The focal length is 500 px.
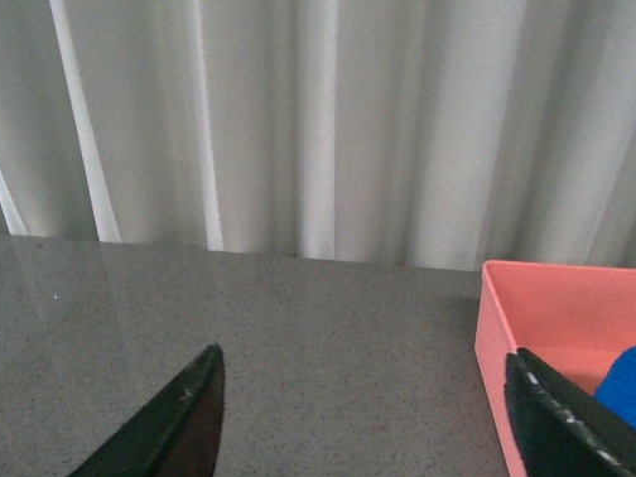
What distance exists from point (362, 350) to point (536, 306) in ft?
0.635

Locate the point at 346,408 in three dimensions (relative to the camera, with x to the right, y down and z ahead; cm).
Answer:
(2.7, 16.3, 48.0)

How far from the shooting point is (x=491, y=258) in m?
0.728

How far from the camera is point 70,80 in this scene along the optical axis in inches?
24.37

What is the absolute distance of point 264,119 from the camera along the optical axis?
66.6cm

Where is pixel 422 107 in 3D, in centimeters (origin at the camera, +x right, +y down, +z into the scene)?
(13.1, -16.4, 63.6)

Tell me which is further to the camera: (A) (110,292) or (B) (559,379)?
(A) (110,292)

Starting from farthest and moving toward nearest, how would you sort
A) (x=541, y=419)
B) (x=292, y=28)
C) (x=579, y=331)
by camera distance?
(x=292, y=28) → (x=579, y=331) → (x=541, y=419)

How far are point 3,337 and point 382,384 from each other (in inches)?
16.92

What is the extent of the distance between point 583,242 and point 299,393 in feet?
1.424

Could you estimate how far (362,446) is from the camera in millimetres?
439

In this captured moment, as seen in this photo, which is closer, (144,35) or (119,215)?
(144,35)

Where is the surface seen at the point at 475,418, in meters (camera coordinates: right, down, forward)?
(0.147, 0.169, 0.468)

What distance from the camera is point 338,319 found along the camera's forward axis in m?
0.605

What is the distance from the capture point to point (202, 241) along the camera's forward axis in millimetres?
775

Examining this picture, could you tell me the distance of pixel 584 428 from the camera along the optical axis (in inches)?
2.90

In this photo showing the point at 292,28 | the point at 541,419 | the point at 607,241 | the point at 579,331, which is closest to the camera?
the point at 541,419

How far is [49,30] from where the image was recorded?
629 millimetres

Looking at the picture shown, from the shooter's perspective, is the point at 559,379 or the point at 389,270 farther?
the point at 389,270

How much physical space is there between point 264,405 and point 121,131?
0.418 m

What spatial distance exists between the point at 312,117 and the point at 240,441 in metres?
0.389

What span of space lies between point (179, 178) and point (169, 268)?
13.4 centimetres

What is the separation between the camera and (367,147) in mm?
649
